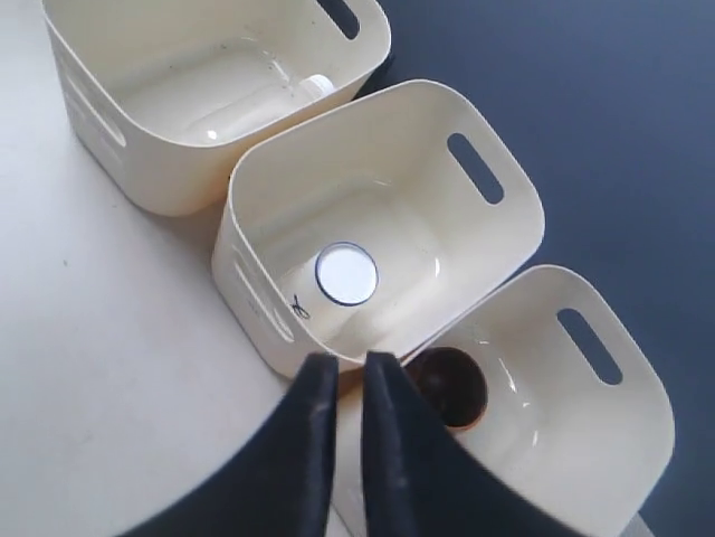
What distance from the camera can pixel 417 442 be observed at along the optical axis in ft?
0.27

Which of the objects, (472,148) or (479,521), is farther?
(472,148)

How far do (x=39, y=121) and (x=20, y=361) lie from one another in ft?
0.67

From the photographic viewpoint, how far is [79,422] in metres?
0.40

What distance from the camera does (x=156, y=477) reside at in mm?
404

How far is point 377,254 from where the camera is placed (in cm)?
54.5

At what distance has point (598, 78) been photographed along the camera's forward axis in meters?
0.69

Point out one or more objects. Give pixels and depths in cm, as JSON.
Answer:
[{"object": "bottle", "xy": [269, 91], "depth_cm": 56.5}, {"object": "paper cup", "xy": [348, 274], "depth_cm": 43.0}]

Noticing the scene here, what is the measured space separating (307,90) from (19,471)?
0.39m

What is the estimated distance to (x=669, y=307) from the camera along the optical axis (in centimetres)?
76.5

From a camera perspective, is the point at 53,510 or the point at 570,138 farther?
the point at 570,138

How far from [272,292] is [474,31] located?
59.3 cm

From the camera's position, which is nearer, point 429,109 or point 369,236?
point 429,109

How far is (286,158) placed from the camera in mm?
424

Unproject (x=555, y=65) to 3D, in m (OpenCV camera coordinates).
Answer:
(0.260, -0.232, 0.720)

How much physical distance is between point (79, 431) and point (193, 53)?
1.196ft

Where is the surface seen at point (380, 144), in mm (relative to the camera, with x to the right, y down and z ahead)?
(23, -94, 517)

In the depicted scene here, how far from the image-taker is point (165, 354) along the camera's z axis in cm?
43.8
